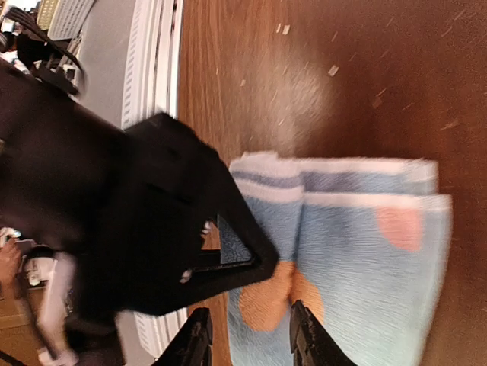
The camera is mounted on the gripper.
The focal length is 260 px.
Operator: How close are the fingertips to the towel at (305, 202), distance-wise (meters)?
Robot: 0.077m
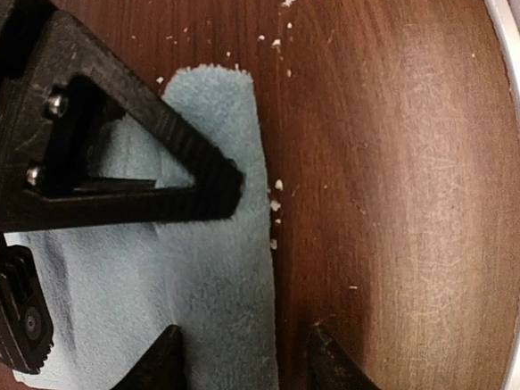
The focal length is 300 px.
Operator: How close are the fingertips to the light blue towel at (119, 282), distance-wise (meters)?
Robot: 0.070m
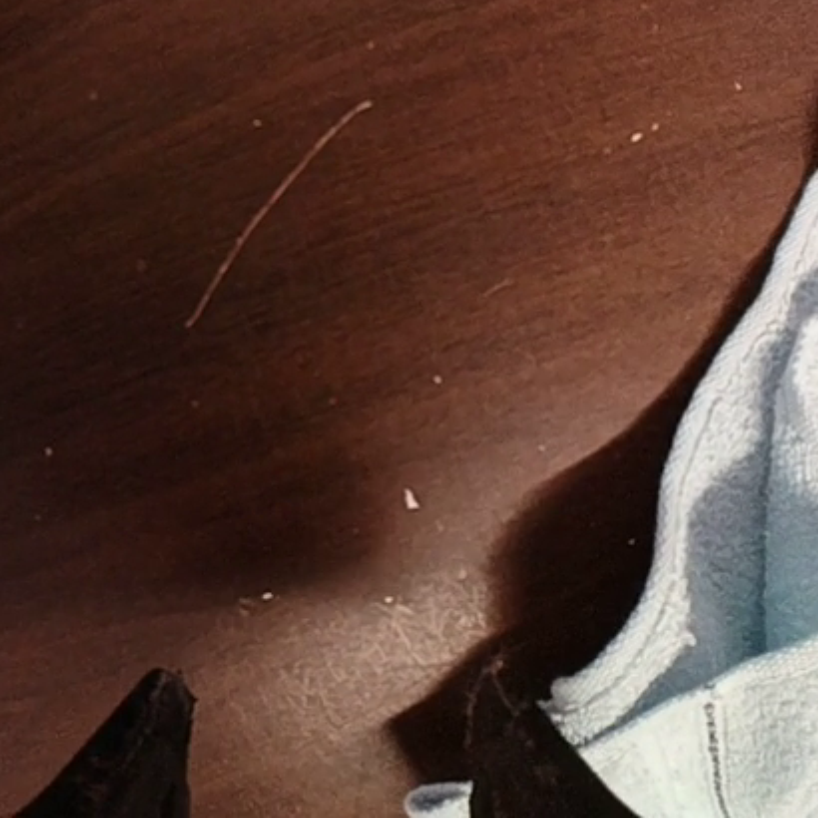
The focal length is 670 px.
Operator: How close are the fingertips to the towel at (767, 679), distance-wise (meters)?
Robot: 0.083m
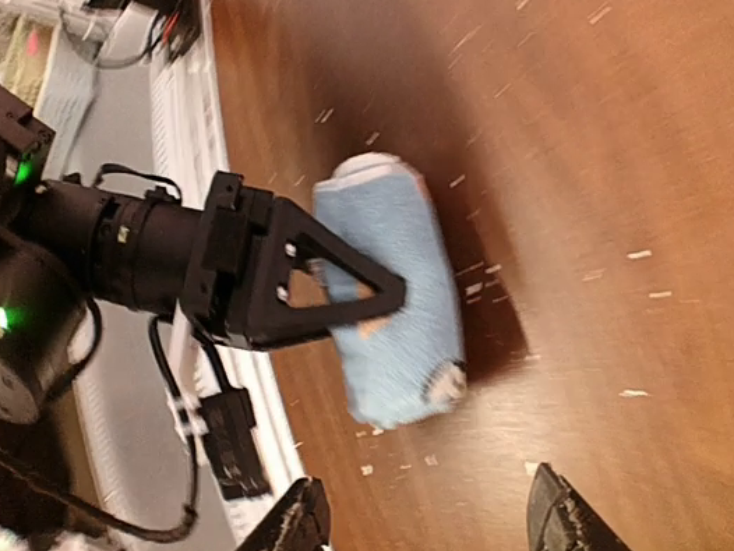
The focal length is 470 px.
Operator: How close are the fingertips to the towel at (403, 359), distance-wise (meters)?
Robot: 0.133m
